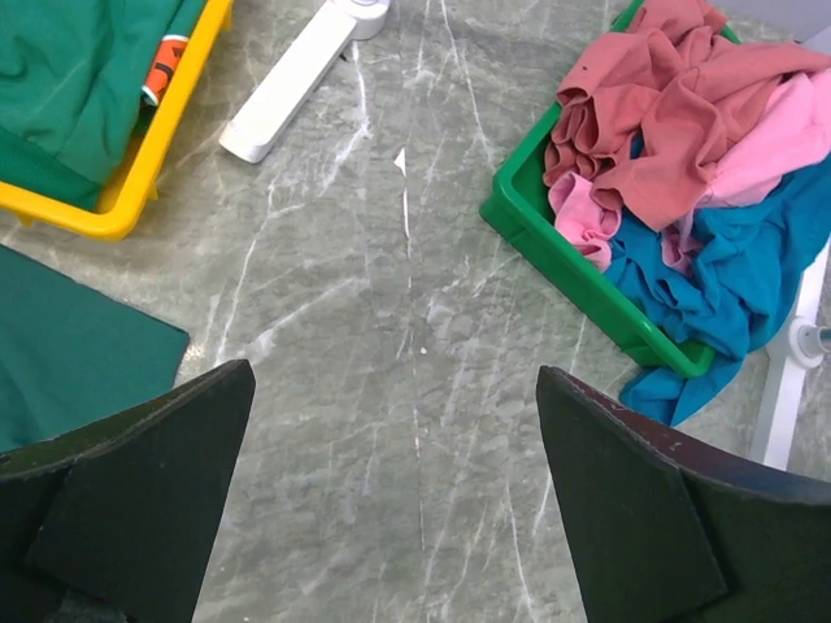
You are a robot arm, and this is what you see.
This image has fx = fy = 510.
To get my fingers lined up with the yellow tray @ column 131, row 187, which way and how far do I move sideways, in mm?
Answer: 158 mm left
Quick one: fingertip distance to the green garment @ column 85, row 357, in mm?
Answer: 251 mm
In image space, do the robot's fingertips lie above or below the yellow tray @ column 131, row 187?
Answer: below
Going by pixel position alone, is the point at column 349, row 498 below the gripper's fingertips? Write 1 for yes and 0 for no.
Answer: 1
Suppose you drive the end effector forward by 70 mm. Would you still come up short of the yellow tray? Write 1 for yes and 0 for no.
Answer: 1
